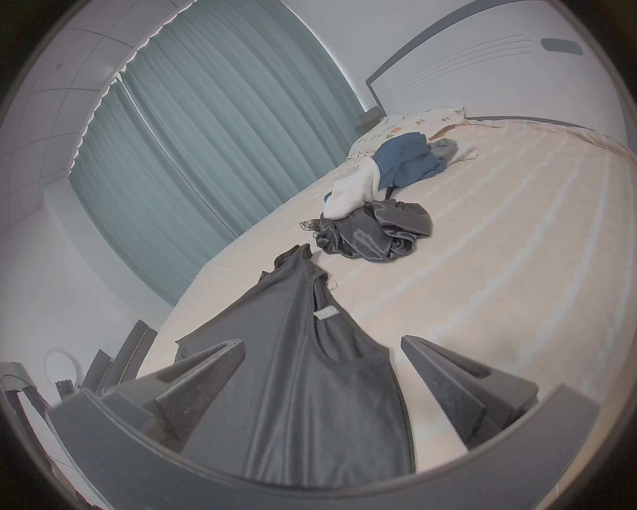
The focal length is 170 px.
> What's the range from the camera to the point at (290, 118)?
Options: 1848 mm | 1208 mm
1208 mm
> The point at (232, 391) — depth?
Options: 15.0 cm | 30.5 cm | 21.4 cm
21.4 cm
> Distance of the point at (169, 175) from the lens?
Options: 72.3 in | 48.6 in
48.6 in
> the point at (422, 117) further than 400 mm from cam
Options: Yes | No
Yes
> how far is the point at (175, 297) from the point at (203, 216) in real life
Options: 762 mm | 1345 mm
1345 mm
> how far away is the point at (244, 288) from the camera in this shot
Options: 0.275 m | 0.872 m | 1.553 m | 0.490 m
0.490 m
